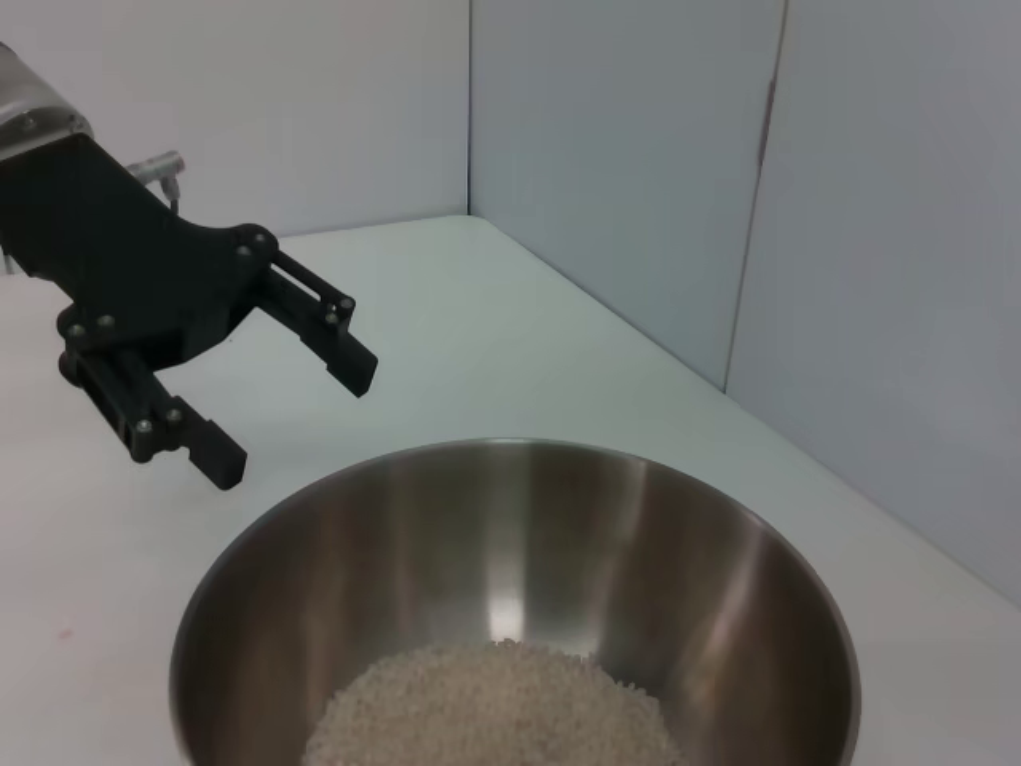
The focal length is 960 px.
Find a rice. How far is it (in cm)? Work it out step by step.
Position in the image: (508, 702)
Endpoints: (329, 703), (656, 703)
Span in the image = 656 - 329 = 327 px
Physical span ≈ 12.7 cm
Distance from the camera = focal length × physical span / span in the image = 960 × 12.7 / 327 = 37.3 cm
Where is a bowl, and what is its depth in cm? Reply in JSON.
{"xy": [603, 554], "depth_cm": 40.6}
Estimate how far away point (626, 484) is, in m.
0.40
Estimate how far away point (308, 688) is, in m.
0.37
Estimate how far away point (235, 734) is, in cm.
32.0
